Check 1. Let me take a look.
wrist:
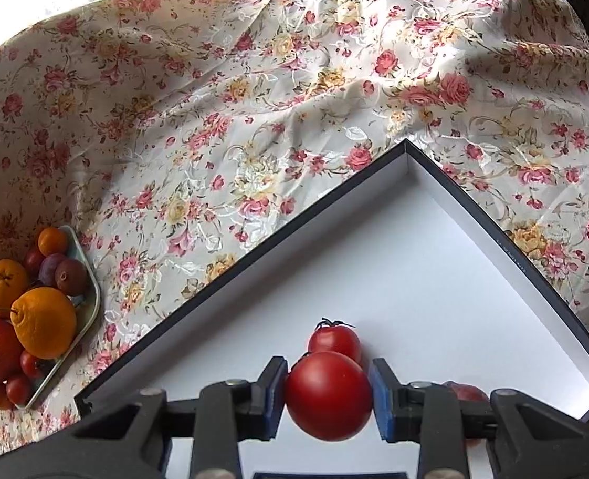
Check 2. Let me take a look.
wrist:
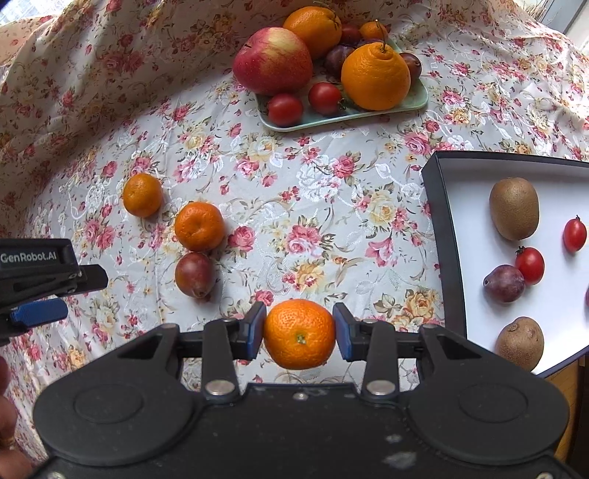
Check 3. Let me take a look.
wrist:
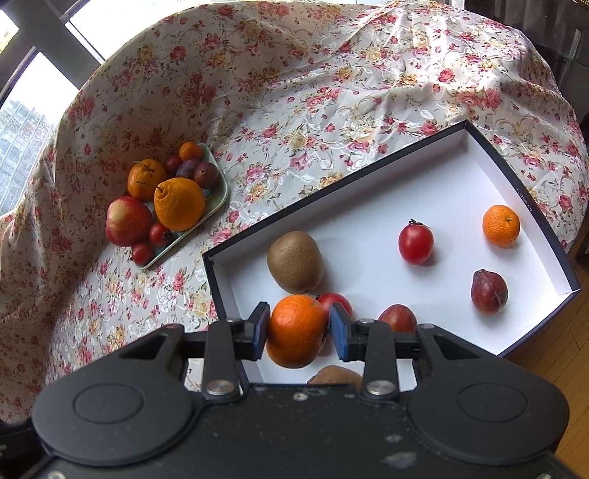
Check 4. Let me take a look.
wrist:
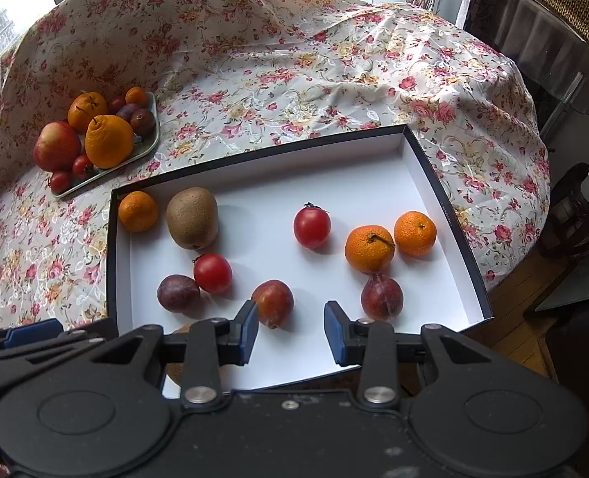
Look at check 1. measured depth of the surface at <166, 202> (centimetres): 37
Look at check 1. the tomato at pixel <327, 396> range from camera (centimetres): 11
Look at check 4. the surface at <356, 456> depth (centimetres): 4
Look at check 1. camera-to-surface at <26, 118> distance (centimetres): 34
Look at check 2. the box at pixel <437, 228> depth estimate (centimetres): 22
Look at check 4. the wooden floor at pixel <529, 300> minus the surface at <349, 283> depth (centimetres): 37
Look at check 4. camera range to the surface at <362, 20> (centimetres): 41
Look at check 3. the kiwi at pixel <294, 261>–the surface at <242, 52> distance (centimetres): 35
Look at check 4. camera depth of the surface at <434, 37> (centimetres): 37
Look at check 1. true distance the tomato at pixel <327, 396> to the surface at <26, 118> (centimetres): 42
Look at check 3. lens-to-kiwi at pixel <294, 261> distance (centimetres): 24
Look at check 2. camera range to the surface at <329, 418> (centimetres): 5
